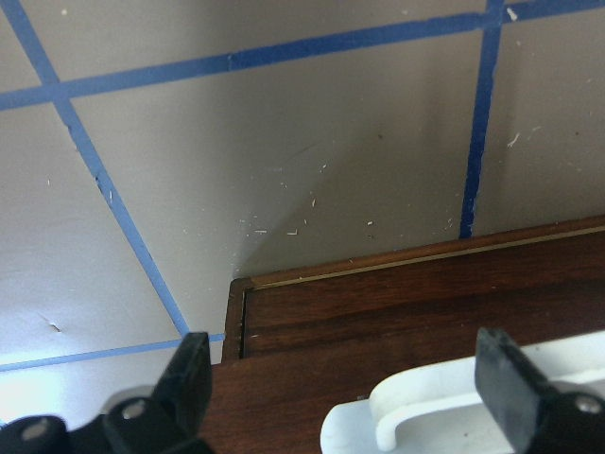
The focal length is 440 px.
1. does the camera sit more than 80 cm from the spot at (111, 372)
No
